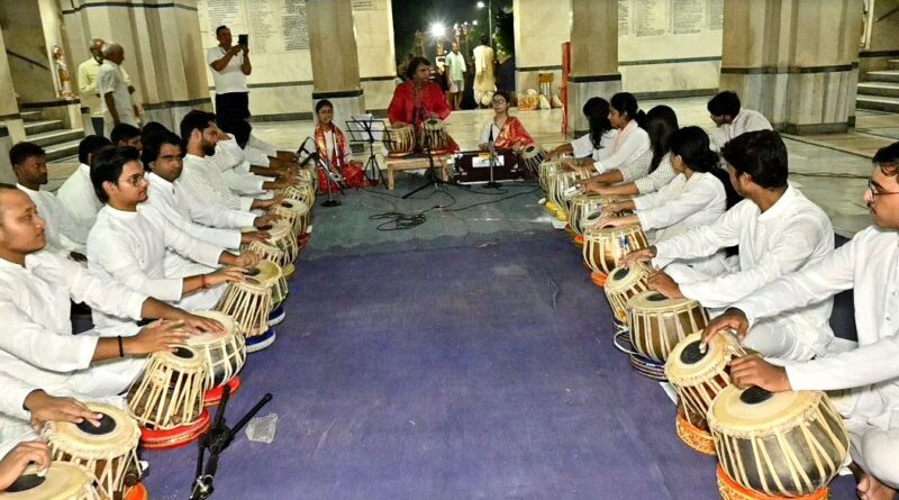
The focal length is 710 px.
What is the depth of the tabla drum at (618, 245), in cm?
396.7
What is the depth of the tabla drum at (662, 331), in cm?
287.3
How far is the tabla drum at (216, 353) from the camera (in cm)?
279.1
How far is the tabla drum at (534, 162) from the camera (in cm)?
732.8
